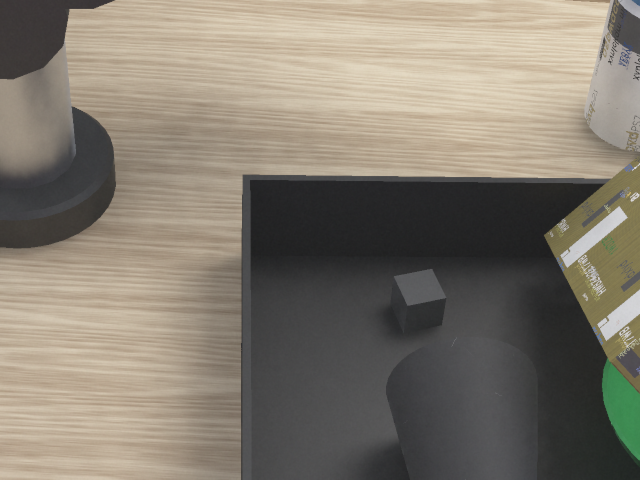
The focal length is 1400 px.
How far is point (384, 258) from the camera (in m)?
0.98
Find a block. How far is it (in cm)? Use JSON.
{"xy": [418, 300], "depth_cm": 91.9}
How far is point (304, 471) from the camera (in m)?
0.85
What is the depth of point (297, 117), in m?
1.09
